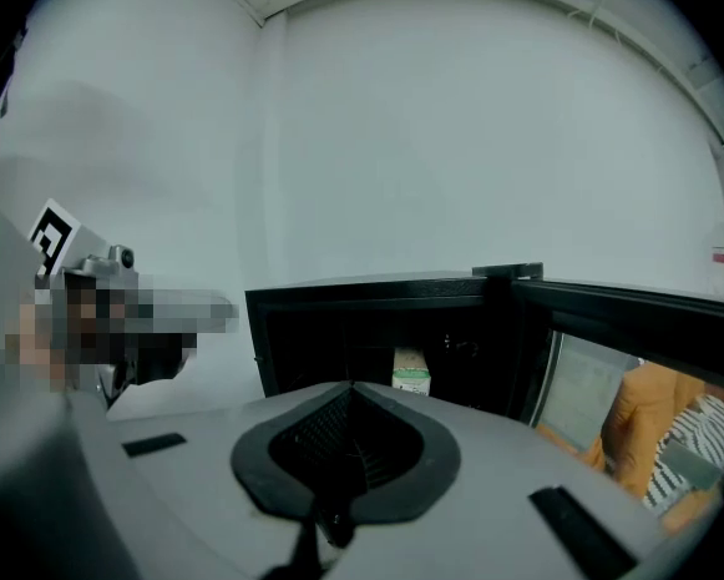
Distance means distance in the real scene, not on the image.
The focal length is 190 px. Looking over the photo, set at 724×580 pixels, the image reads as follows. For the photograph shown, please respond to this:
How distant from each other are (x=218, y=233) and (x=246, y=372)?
1.664 feet

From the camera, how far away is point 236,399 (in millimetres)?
529

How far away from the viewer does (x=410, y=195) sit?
1.692 ft

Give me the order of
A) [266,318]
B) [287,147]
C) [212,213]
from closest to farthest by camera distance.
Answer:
[266,318] < [212,213] < [287,147]

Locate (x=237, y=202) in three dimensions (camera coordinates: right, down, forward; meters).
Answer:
(-0.453, -0.321, 0.570)

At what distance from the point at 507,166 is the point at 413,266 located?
1.458 ft

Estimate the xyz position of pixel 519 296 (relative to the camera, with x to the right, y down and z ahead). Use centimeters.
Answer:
(15.2, 0.6, 15.2)

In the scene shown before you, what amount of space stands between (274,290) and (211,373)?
48.3cm

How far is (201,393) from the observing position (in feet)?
1.35

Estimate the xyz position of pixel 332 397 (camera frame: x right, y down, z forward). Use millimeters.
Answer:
(-15, 55, 87)

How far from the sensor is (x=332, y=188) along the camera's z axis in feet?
1.83

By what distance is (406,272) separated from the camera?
551 mm

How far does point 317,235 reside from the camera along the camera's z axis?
0.59 m

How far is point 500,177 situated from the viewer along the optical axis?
44.7 cm

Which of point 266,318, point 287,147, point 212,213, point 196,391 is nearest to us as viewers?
point 266,318

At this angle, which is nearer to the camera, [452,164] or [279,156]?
[452,164]

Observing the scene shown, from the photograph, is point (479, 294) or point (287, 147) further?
point (287, 147)

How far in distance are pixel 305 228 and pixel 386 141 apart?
0.39 m

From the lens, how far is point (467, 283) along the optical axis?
0.662ft

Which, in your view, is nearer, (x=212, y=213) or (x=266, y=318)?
(x=266, y=318)

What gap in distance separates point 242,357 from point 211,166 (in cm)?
69.0

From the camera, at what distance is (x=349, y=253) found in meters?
0.58

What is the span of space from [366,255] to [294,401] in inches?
20.45
